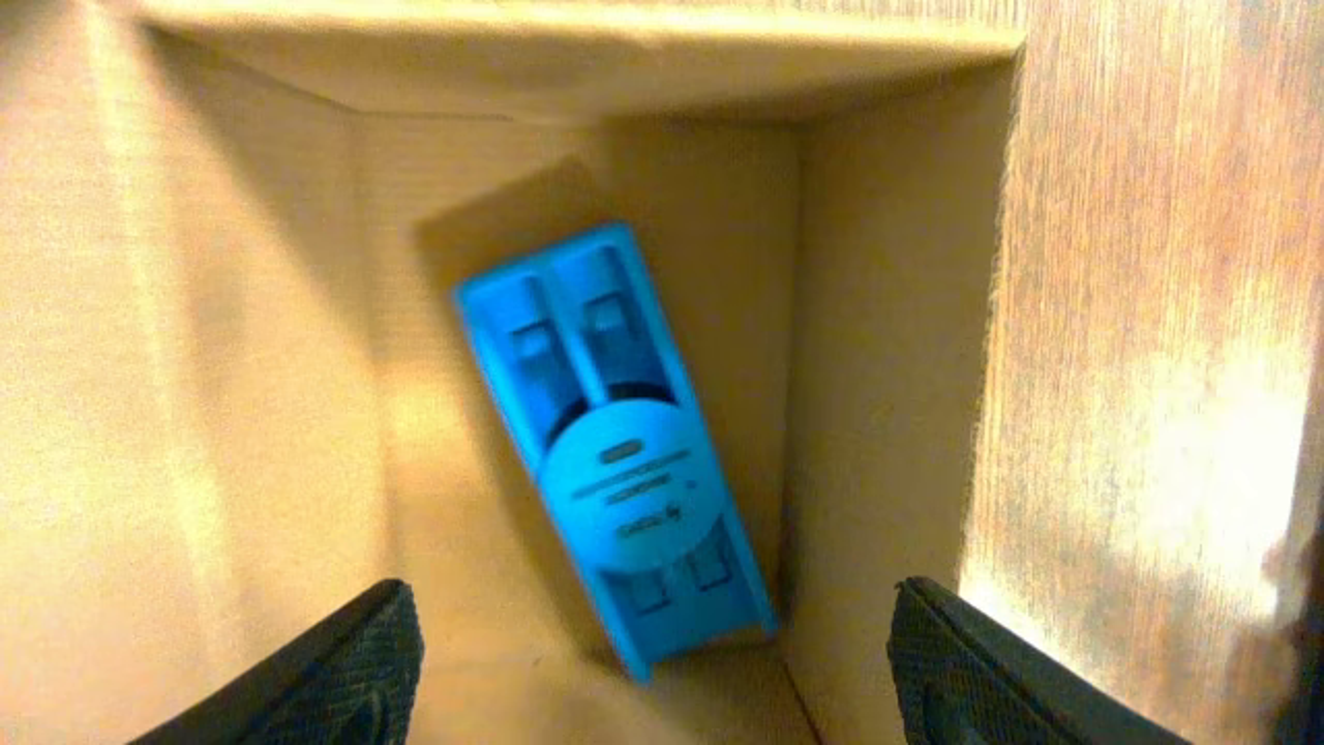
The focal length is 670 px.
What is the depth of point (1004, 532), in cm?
25.4
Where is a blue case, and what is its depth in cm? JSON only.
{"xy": [572, 342], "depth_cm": 18.5}
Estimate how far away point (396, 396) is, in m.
0.21
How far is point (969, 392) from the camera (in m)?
0.13
